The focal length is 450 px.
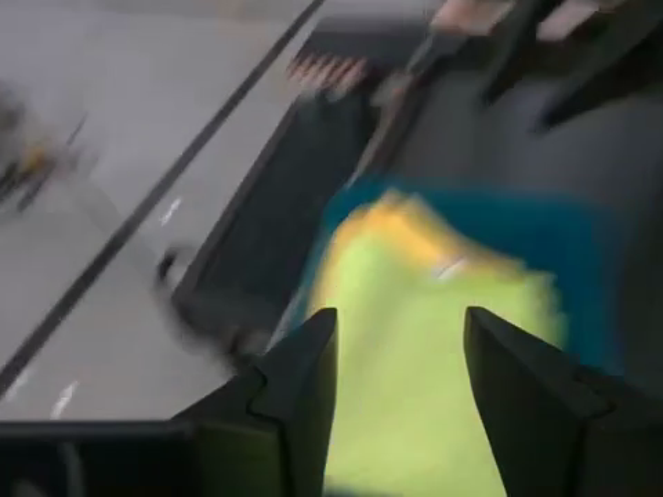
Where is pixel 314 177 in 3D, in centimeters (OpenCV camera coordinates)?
(-3.1, -13.7, 87.1)

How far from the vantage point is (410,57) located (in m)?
0.54

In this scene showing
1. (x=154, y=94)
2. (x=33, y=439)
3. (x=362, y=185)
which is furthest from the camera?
(x=154, y=94)

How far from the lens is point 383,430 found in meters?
0.24

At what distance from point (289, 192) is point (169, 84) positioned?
180.0 centimetres

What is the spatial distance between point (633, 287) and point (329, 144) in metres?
0.69

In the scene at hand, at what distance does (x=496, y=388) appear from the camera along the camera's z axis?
0.08 m

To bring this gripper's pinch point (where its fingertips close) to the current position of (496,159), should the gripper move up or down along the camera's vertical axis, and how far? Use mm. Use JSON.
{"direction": "up", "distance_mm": 108}

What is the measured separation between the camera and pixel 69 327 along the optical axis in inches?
58.69

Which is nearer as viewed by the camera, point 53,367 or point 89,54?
point 53,367

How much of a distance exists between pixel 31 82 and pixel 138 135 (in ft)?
3.22

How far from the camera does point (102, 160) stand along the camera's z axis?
2023mm

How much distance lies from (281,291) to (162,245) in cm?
105.4

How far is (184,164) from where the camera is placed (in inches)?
75.06

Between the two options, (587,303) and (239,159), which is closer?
(587,303)

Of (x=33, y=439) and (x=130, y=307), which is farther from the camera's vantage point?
(x=130, y=307)

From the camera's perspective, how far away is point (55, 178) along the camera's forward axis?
6.548 ft

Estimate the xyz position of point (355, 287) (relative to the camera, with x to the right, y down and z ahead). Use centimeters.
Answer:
(1.5, 2.4, 27.2)

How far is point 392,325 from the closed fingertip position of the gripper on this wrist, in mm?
176

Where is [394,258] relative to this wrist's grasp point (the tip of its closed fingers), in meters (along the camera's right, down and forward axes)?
(0.026, -0.013, 0.201)

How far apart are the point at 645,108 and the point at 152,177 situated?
1813mm

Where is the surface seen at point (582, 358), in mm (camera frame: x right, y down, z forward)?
(148, 65, 252)

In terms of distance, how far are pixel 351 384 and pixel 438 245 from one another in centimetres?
13.0

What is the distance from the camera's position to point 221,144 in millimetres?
1955

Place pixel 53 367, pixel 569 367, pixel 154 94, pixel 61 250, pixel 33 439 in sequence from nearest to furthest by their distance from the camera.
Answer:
pixel 33 439 < pixel 569 367 < pixel 53 367 < pixel 61 250 < pixel 154 94

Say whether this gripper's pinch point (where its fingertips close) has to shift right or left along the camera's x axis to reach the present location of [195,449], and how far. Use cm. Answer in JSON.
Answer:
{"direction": "left", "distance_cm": 2.9}

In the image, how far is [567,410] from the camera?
0.197 feet
